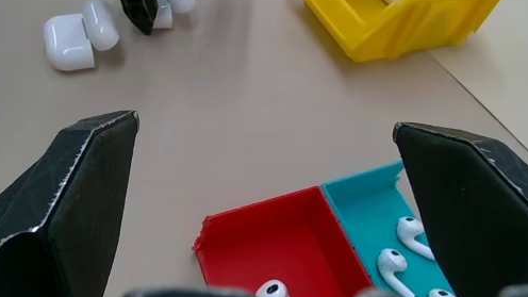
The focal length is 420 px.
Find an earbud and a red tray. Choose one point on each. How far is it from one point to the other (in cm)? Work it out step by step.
Earbud: at (391, 262), depth ≈ 23.6 cm
Red tray: at (287, 238), depth ≈ 24.5 cm
Difference across the image ≈ 5.8 cm
Depth difference = 24.5 - 23.6 = 0.9 cm
Straight-line distance = √(difference across the image² + depth difference²) = √(5.8² + 0.9²) = 5.9 cm
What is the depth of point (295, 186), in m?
0.27
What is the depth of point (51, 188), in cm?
6.2
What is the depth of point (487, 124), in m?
0.34
